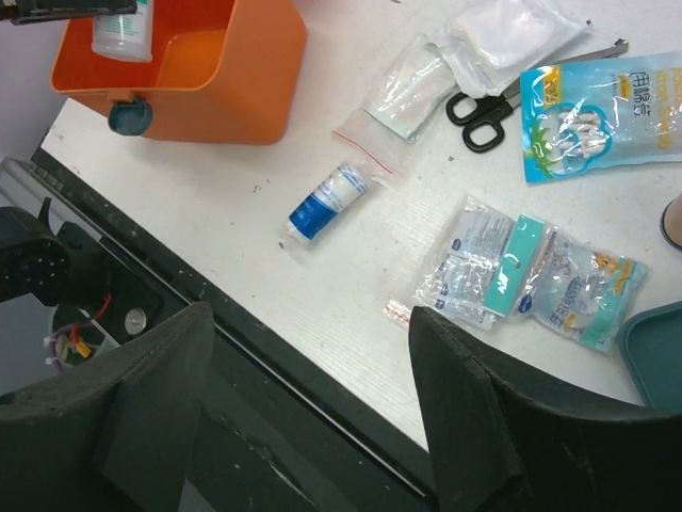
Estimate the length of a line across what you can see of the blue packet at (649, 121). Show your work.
True size ≈ 7.7 cm
Opposite edges: (641, 56), (654, 160)
Size in the image = sqrt((654 - 641)^2 + (160 - 56)^2) = 105 px
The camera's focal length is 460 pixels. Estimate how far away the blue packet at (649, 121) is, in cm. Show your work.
Distance from the camera = focal length * true size / size in the image = 460 * 7.7 / 105 = 33.7 cm
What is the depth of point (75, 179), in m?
0.617
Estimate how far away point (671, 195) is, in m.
0.339
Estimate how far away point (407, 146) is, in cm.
42.3
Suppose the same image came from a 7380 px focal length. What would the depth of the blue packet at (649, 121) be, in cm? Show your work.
Distance from the camera = focal length * true size / size in the image = 7380 * 7.7 / 105 = 541.2 cm
